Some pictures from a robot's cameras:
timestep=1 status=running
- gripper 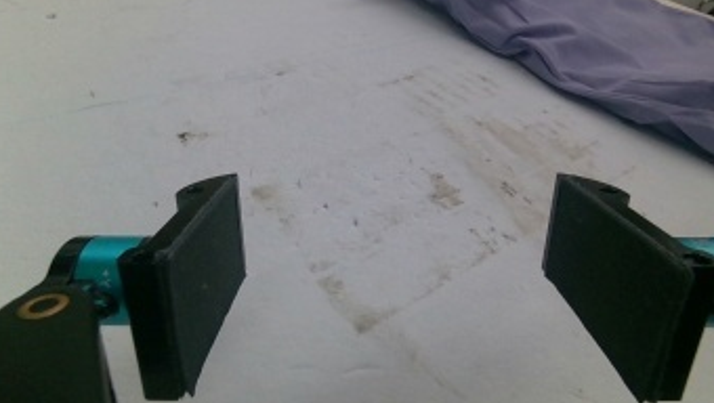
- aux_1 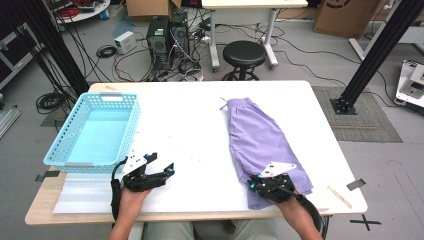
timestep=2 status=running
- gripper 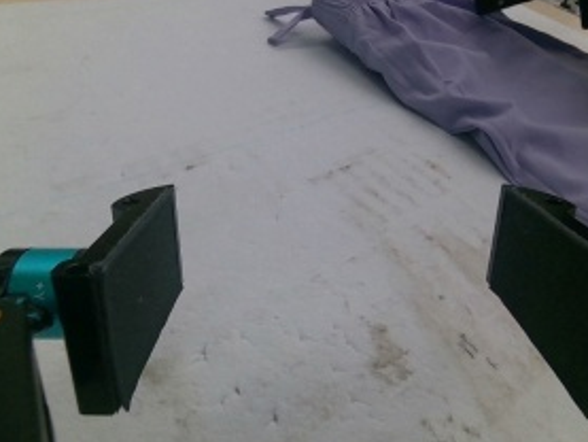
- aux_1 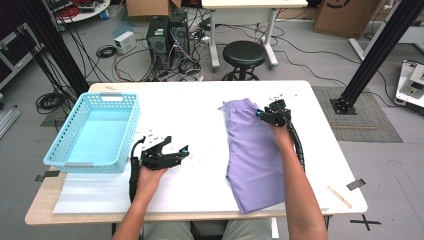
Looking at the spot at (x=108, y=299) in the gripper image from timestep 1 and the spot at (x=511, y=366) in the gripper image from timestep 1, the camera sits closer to the spot at (x=108, y=299) in the gripper image from timestep 1.
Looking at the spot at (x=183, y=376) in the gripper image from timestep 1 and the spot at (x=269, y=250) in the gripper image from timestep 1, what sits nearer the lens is the spot at (x=183, y=376) in the gripper image from timestep 1.
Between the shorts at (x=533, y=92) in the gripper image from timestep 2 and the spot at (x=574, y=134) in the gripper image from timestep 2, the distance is 5.6 centimeters.
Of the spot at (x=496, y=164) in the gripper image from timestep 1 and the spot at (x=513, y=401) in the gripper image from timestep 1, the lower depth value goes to the spot at (x=513, y=401) in the gripper image from timestep 1.
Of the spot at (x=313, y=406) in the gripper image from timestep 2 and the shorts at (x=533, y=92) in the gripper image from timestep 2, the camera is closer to the spot at (x=313, y=406) in the gripper image from timestep 2.
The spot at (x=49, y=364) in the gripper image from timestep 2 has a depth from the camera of 12.7 centimeters.
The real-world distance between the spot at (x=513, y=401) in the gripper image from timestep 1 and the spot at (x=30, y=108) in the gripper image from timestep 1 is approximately 23.0 centimeters.
